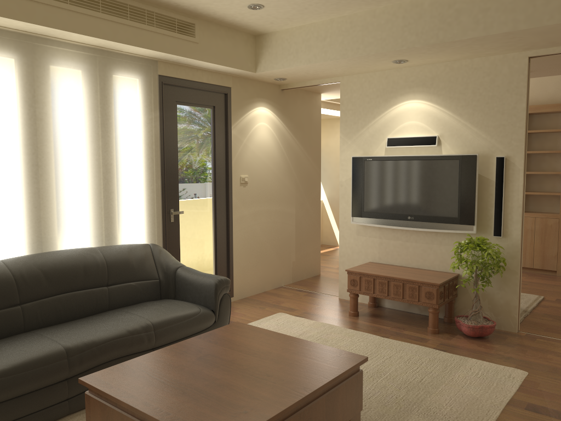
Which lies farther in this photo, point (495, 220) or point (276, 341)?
point (495, 220)

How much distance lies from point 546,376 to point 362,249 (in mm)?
2330

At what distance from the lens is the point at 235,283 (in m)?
5.72

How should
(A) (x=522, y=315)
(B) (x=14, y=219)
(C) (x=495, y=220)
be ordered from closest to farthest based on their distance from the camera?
1. (B) (x=14, y=219)
2. (C) (x=495, y=220)
3. (A) (x=522, y=315)

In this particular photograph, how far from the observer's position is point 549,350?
417cm

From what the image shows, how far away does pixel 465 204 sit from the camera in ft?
15.4

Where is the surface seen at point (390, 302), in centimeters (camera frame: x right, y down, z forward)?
(123, 103, 540)

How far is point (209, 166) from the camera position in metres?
5.37

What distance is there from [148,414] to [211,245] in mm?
3344

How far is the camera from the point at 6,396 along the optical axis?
276cm

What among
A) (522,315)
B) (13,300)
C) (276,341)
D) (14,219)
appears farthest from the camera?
(522,315)

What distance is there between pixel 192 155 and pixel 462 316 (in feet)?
10.4

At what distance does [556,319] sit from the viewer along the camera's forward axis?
4985mm

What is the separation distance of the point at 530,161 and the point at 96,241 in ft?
20.7

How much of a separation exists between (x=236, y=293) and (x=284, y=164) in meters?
1.78

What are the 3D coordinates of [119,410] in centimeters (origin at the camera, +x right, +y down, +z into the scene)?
(-78, 97, 234)

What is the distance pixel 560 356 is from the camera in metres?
4.03

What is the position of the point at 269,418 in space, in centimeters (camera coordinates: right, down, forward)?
(-5, 91, 212)

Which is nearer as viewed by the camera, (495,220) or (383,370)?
(383,370)

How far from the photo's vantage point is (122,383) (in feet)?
8.07

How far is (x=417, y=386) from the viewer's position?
11.4 ft

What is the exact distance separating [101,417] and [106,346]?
32.8 inches

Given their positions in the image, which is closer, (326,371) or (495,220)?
(326,371)
